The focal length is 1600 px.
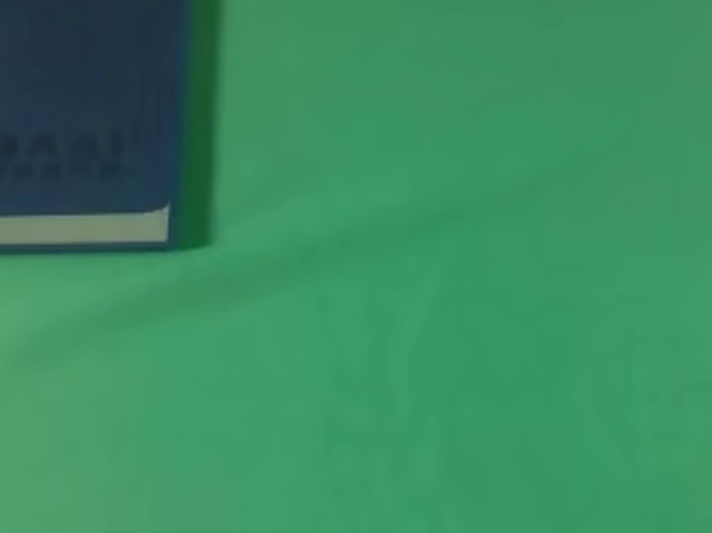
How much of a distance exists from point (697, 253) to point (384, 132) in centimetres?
10.9

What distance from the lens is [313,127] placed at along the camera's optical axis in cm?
52.5

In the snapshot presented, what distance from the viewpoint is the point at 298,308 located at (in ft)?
1.549

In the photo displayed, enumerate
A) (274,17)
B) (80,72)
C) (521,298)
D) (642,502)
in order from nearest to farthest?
(642,502) < (521,298) < (80,72) < (274,17)

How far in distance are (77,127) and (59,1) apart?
0.205 ft

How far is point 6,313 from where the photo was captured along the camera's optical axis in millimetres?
471

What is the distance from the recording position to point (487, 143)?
1.707 feet

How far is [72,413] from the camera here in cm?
44.7

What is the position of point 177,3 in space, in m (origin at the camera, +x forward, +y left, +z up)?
(0.539, 0.059, 0.087)

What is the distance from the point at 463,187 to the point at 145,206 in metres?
0.101

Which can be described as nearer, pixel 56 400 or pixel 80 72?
pixel 56 400

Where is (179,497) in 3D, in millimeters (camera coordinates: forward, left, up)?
(428, 47, -62)

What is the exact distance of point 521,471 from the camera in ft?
1.418

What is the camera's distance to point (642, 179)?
1.667 ft

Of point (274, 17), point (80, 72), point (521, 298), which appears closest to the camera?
point (521, 298)

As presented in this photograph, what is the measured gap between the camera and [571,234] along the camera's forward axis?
0.492 meters

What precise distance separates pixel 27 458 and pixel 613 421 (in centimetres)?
16.1

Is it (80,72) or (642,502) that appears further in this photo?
(80,72)

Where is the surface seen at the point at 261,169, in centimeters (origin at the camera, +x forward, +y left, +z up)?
(51.2, 3.0, 3.1)

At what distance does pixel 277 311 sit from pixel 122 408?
0.180 feet

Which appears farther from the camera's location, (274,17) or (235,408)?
(274,17)

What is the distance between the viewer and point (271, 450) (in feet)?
1.435

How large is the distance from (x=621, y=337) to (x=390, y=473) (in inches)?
3.29
